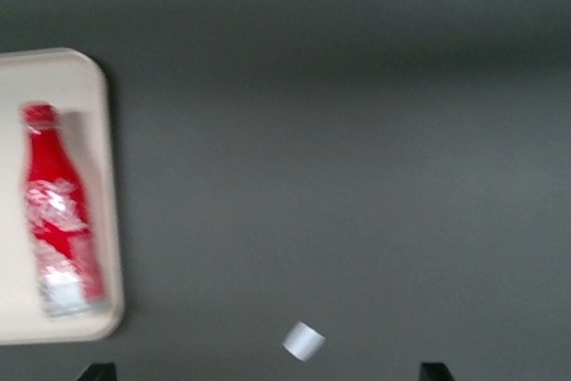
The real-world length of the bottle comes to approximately 0.194 metres.
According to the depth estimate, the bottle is 0.456 metres from the camera.
